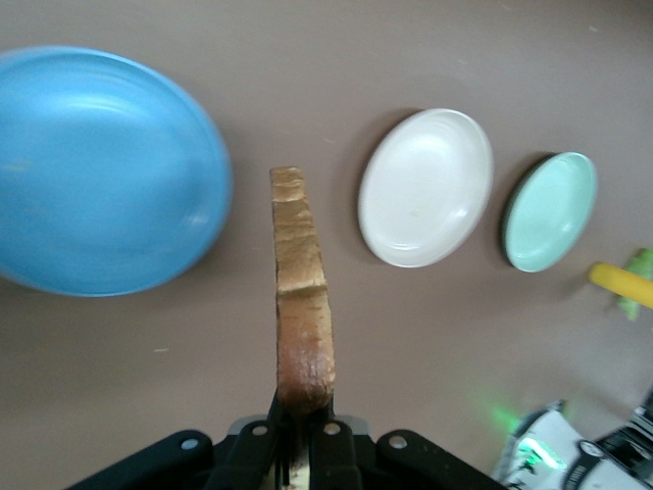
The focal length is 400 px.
[request] How wide does the hand have to open to take the slice?
[reply] Just about 0.6 inches.
